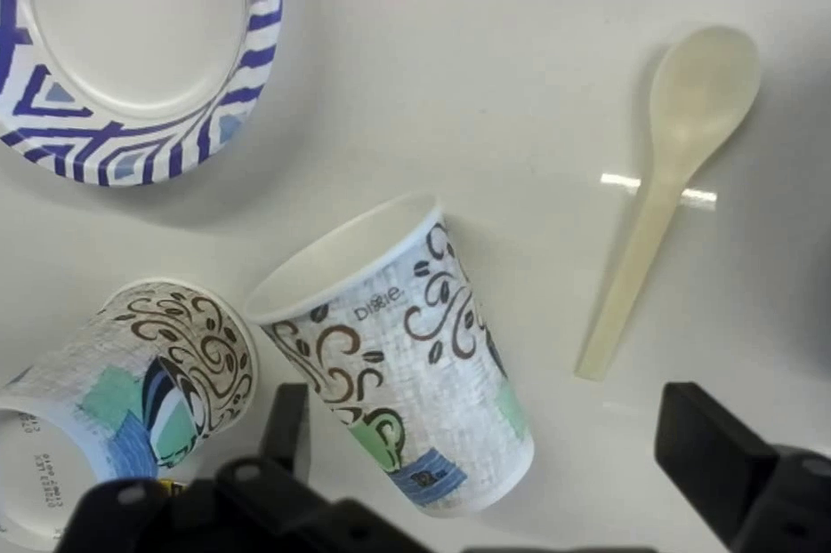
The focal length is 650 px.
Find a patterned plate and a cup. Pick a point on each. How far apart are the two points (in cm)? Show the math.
Patterned plate: pixel (105, 148), depth ≈ 27.1 cm
Cup: pixel (366, 312), depth ≈ 22.5 cm
Gap across the image ≈ 12.9 cm
Depth gap = 27.1 - 22.5 = 4.6 cm
Distance = √(gap across the image² + depth gap²) = √(12.9² + 4.6²) = 13.7 cm
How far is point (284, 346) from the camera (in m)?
0.244
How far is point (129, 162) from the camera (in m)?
0.263
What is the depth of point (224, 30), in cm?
26.8
